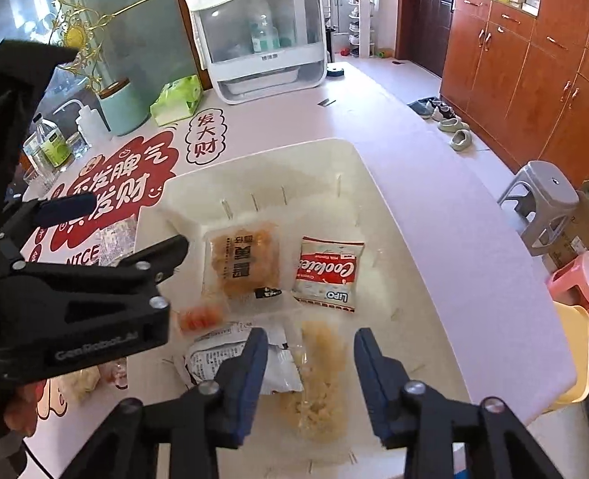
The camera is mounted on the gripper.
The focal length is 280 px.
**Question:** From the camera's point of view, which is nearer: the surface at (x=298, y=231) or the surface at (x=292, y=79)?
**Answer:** the surface at (x=298, y=231)

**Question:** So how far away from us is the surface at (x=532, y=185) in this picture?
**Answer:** 798 mm

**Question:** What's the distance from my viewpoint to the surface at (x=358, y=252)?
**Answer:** 293 mm

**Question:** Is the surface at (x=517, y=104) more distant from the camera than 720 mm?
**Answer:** yes

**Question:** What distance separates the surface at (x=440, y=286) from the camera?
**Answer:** 270 mm

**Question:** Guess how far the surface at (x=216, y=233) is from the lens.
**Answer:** 343 mm

